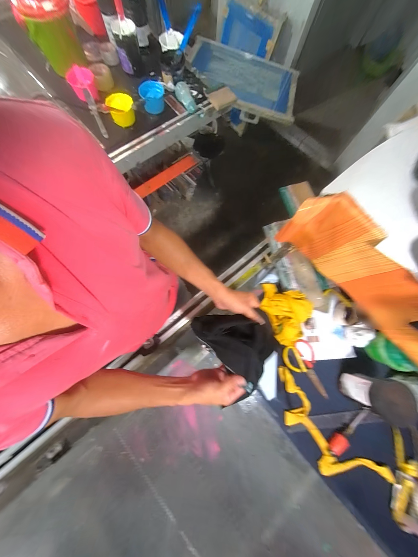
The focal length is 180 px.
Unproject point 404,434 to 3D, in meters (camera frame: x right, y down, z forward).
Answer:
(0.640, 0.512, 0.597)

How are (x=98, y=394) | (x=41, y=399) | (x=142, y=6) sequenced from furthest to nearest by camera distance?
(x=142, y=6)
(x=98, y=394)
(x=41, y=399)

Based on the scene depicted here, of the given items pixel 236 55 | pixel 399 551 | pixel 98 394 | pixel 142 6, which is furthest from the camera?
pixel 236 55

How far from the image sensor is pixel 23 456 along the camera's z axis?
1.702 feet

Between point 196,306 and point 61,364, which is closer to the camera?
point 61,364

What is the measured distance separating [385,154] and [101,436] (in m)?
1.017

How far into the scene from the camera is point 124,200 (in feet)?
0.868

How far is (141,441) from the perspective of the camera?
55.4 cm

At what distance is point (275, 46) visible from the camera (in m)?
1.276

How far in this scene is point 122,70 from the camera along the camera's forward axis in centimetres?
83.8

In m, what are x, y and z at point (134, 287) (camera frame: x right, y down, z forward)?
(-0.124, 0.015, 0.301)

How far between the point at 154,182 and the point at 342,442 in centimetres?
139.3

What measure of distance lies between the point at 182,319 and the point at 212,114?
93.4 centimetres

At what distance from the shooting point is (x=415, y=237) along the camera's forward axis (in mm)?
318

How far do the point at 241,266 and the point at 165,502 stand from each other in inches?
29.75

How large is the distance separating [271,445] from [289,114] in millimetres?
1580

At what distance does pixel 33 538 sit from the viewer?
49.2 centimetres

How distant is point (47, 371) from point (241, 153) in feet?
6.793

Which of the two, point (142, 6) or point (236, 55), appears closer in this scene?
point (142, 6)

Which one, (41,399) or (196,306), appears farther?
(196,306)

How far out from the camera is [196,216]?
1575 mm

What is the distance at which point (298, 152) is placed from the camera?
5.575ft

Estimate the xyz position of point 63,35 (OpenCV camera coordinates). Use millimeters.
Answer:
(-557, -935, 700)
